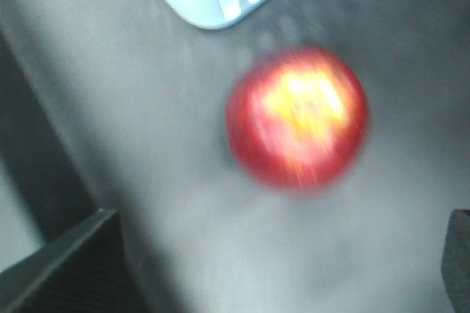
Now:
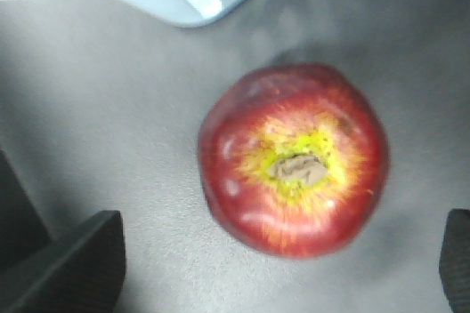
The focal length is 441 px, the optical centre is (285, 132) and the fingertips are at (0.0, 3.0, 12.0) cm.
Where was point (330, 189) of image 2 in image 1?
[332, 124]
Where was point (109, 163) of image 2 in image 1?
[147, 140]
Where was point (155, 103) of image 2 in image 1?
[184, 91]
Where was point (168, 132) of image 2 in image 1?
[196, 114]
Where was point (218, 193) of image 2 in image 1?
[250, 132]
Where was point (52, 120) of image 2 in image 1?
[98, 104]
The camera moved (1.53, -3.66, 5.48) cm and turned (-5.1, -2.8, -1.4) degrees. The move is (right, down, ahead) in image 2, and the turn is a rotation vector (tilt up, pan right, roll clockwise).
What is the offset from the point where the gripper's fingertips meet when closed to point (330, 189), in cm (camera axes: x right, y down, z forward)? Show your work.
Same point in image 1: (332, 124)
Lens distortion: small
Without the rotation = (332, 124) rotated by (5.1, 2.8, 1.4) degrees = (355, 86)
Parallax in y = 86 - 189 = -103 px
Pixels from centre = 86 - 132 = -46 px
Depth = (focal length × move down - pixels from centre × move ahead) / parallax = (441 × (-3.66) - (-46) × 5.48) / (-103) = (-1614.06 - (-252.08)) / (-103) = -1361.98 / (-103) = 13.2 cm
Right of the camera = (x - centre x) × depth / focal length = (330 - 285) × 13.2 / 441 = 1.3 cm
Down from the camera = (y - centre y) × depth / focal length = (189 - 132) × 13.2 / 441 = 1.7 cm
Offset = (right, down, depth) - fingertips = (1.3, 1.7, 13.2) - (0.0, 3.0, 12.0) = (1.3, -1.3, 1.2) cm
Is that point where the fingertips would close? no
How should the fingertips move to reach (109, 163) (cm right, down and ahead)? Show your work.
Same point in image 1: (147, 140)
Lens distortion: small
Without the rotation = (147, 140) rotated by (5.1, 2.8, 1.4) degrees = (170, 98)
Parallax in y = 98 - 163 = -65 px
Pixels from centre = 98 - 132 = -34 px
Depth = (focal length × move down - pixels from centre × move ahead) / parallax = (441 × (-3.66) - (-34) × 5.48) / (-65) = (-1614.06 - (-186.32)) / (-65) = -1427.74 / (-65) = 22.0 cm
Right of the camera = (x - centre x) × depth / focal length = (109 - 285) × 22.0 / 441 = -8.8 cm
Down from the camera = (y - centre y) × depth / focal length = (163 - 132) × 22.0 / 441 = 1.5 cm
Offset = (right, down, depth) - fingertips = (-8.8, 1.5, 22.0) - (0.0, 3.0, 12.0) = (-8.8, -1.5, 10.0) cm
Is that point where the fingertips would close? no
